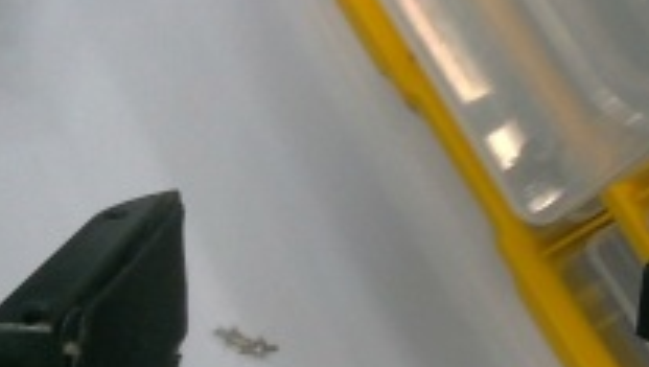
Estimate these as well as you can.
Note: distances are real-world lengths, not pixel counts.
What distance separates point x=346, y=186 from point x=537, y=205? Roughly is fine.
12 cm

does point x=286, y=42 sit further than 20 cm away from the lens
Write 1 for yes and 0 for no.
1

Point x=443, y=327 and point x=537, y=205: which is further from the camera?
point x=443, y=327

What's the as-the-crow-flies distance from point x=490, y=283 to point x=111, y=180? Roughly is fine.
20 cm

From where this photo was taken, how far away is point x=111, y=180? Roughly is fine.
36 cm

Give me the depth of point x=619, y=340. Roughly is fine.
30 cm

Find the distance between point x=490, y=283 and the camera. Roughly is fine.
35 cm

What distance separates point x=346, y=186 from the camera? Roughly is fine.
36 cm

